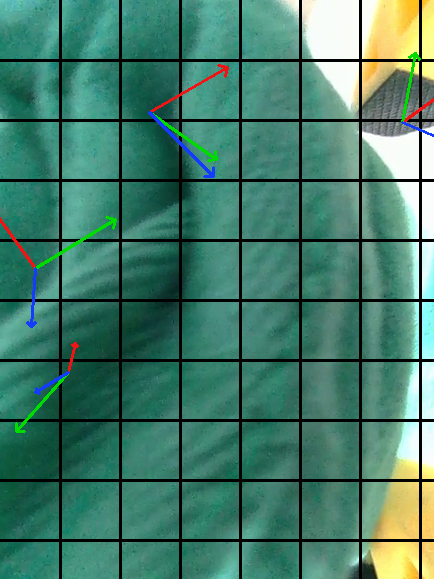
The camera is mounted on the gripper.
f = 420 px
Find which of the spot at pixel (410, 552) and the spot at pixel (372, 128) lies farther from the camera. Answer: The spot at pixel (372, 128).
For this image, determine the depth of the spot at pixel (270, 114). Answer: 7.0 cm.
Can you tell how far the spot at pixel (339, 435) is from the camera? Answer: 5.8 cm.
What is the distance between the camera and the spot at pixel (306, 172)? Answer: 6.7 cm.
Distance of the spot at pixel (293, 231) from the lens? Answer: 6.4 cm.
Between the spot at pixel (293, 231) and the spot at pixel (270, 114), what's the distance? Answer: 2.2 cm.
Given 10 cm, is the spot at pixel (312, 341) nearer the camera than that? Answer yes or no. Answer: Yes.
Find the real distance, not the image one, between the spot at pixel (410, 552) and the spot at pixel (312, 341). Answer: 3.8 cm.
